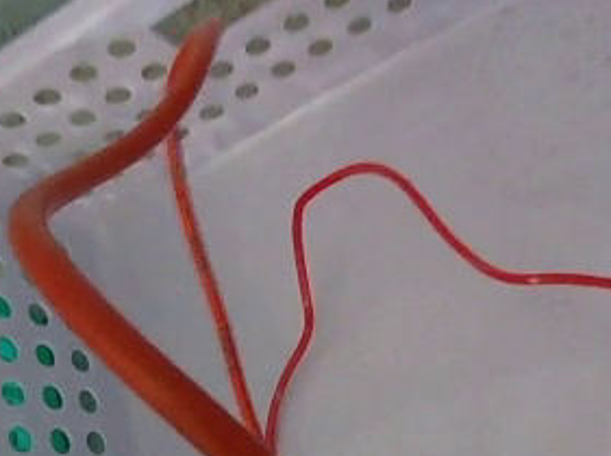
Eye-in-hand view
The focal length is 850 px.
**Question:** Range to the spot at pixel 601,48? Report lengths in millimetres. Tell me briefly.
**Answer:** Around 251 mm.

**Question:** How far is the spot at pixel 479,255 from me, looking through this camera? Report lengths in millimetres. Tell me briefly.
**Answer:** The spot at pixel 479,255 sits about 253 mm away.

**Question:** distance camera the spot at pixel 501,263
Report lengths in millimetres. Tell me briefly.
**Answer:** Depth: 250 mm.

